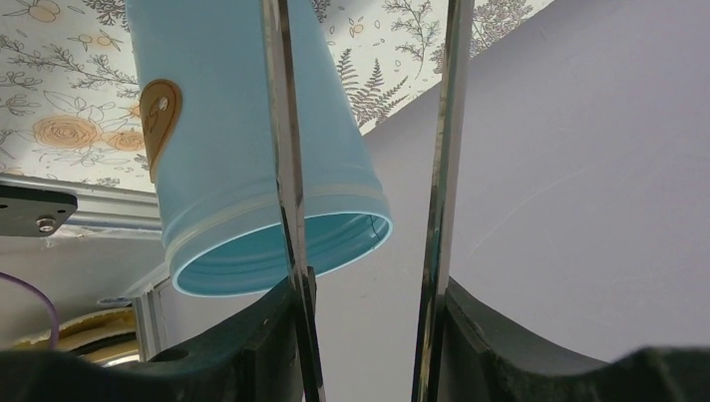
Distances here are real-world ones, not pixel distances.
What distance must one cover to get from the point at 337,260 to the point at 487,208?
0.613 feet

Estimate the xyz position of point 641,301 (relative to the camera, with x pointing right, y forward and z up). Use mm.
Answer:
(210, 304, -74)

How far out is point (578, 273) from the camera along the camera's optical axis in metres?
0.332

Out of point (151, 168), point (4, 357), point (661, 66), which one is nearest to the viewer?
point (4, 357)

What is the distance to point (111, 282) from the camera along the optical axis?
0.586 m

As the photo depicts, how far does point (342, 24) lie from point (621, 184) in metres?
0.239

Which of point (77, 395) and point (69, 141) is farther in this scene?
point (69, 141)

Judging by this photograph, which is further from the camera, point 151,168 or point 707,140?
point 707,140

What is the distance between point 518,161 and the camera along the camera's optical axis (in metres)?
0.372

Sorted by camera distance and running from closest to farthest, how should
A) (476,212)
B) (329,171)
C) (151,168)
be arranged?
(329,171) → (151,168) → (476,212)

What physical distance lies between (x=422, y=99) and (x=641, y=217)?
21.4 centimetres

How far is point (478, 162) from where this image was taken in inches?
15.52

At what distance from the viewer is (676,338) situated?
289 mm

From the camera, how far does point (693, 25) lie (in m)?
0.303

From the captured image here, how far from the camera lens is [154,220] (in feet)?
1.533

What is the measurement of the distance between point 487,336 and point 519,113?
1.106 feet

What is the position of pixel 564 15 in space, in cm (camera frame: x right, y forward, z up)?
(17.5, 35.4, 15.4)

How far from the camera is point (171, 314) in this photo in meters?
0.663

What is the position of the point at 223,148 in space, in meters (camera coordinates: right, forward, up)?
(-0.052, 0.175, 0.021)

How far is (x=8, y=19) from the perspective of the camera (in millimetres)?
225

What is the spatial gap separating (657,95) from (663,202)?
0.081 metres

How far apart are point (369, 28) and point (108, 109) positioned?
189 mm
